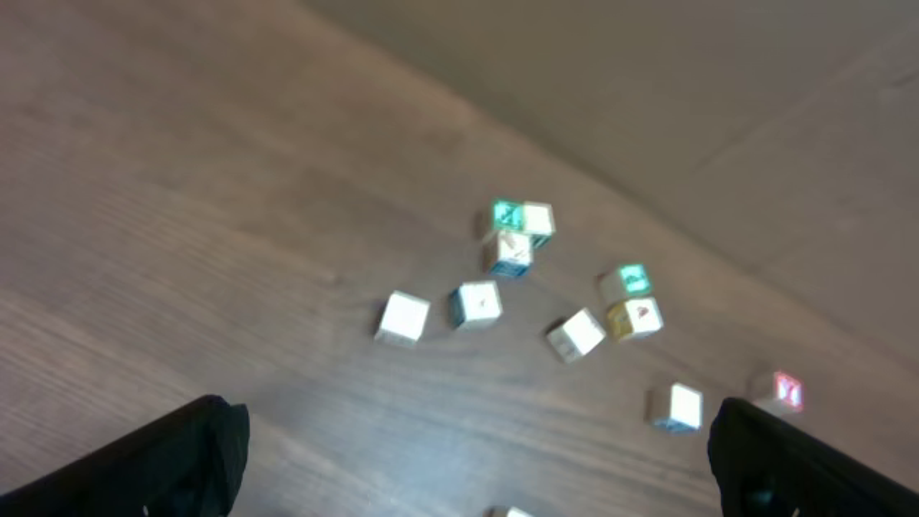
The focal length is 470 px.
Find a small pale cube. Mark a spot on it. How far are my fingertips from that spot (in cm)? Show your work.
Where the fingertips would meet: at (456, 425), depth ≈ 9.5 cm
Small pale cube: at (399, 329), depth ≈ 35.2 cm
Ahead = object depth - fingertip depth = 35.2 - 9.5 = 25.7 cm
Right of the fingertips ≈ -4.5 cm
Down from the fingertips ≈ 1.8 cm
Distance = sqrt(ahead^2 + right^2 + down^2) = sqrt(25.7^2 + (-4.5)^2 + 1.8^2) = 26.2 cm
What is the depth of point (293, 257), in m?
0.380
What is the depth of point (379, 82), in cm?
49.7
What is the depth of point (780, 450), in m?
0.073
